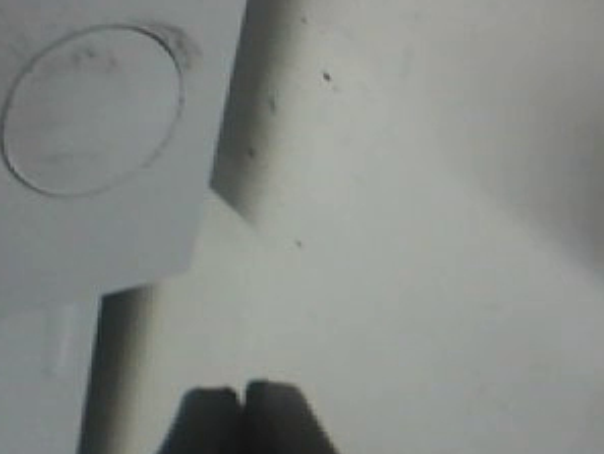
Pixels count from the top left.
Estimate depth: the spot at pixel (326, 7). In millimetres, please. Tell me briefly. From where the picture was taken, the spot at pixel (326, 7) is about 196 mm away.
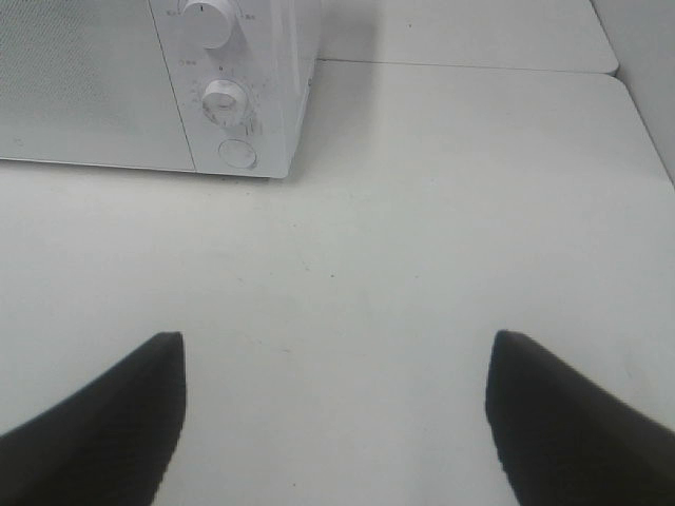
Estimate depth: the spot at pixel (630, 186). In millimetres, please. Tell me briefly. From where the picture was taken, the spot at pixel (630, 186) is about 543 mm away.
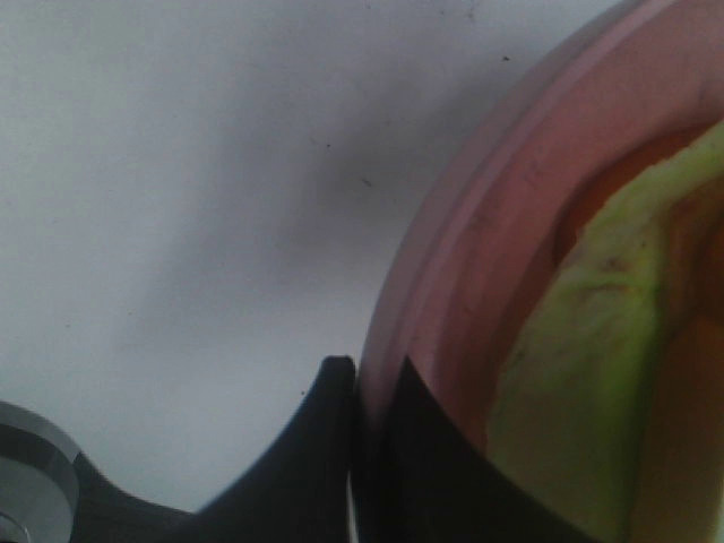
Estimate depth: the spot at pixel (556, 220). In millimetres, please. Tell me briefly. From where the picture was taken, the spot at pixel (556, 220) is about 110 mm away.
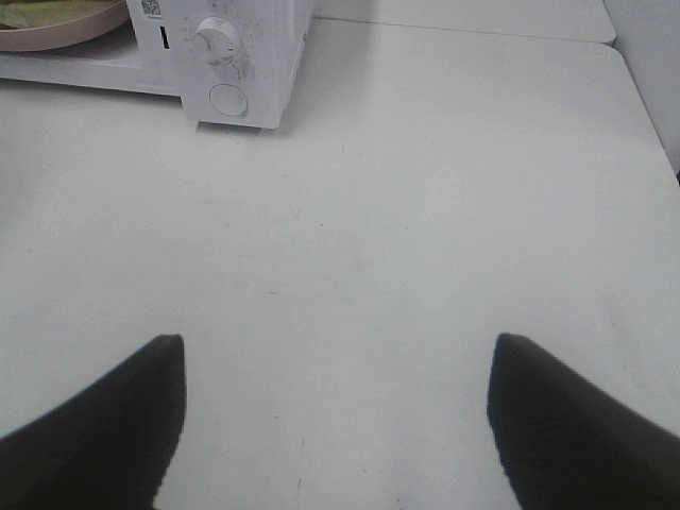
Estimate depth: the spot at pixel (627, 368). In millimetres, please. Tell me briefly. From where the picture was taken, the spot at pixel (627, 368) is about 395 mm away.
